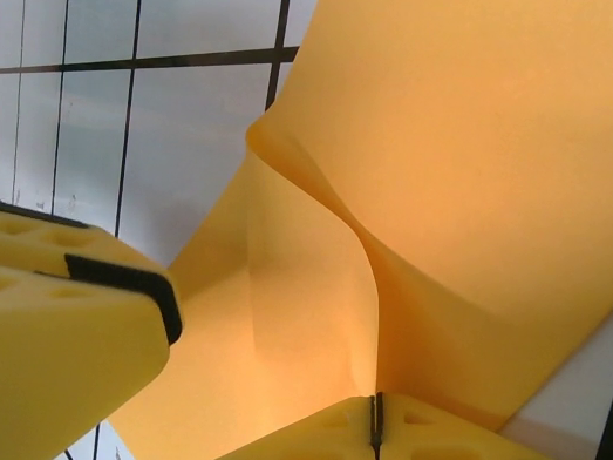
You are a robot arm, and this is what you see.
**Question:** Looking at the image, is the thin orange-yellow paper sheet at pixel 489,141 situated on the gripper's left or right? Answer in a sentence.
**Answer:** To reach the thin orange-yellow paper sheet at pixel 489,141, the hand has to go right.

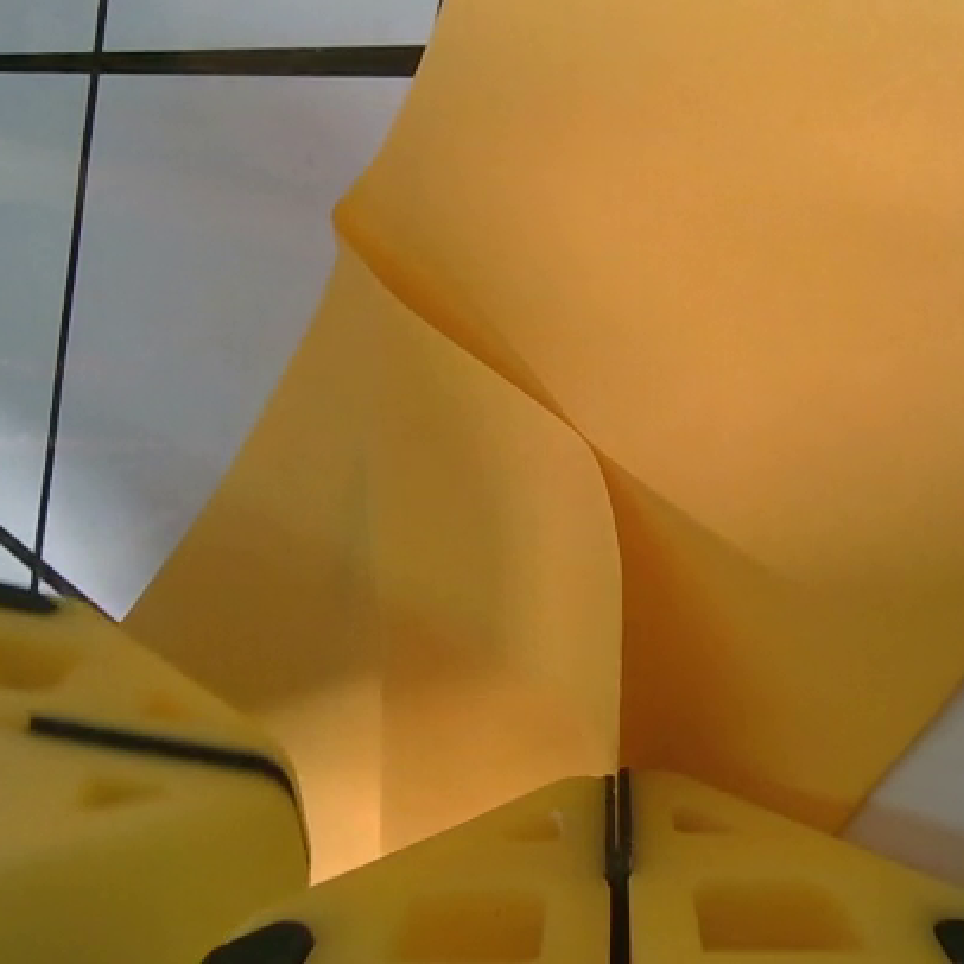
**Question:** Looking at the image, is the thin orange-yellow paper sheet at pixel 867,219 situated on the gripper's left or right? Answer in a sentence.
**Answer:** To reach the thin orange-yellow paper sheet at pixel 867,219, the hand has to go right.

